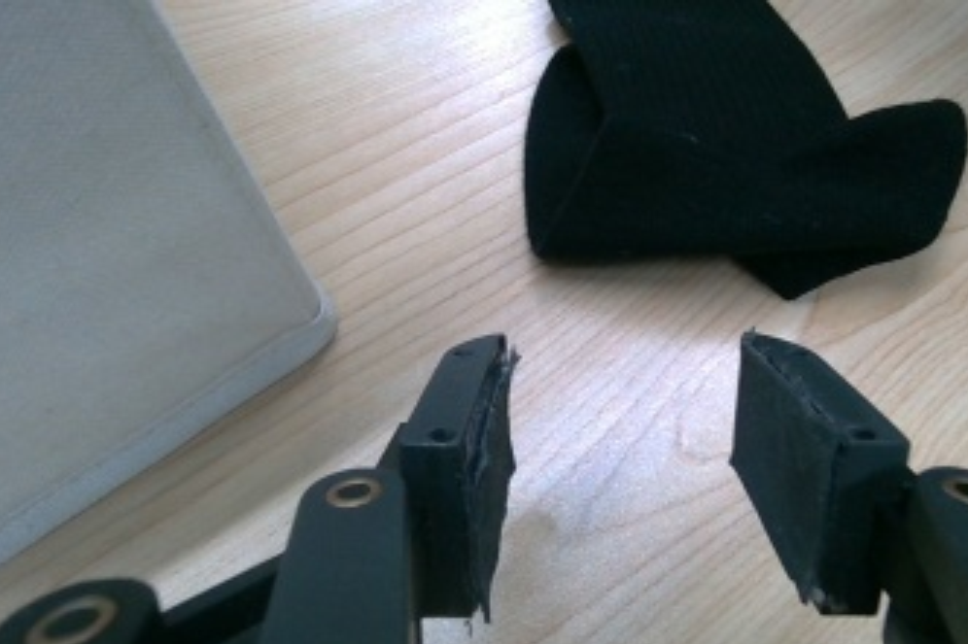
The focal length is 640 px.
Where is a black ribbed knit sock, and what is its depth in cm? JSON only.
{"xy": [698, 152], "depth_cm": 17.2}
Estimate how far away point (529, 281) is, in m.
0.16
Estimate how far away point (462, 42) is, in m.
0.21
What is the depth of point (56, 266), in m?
0.10
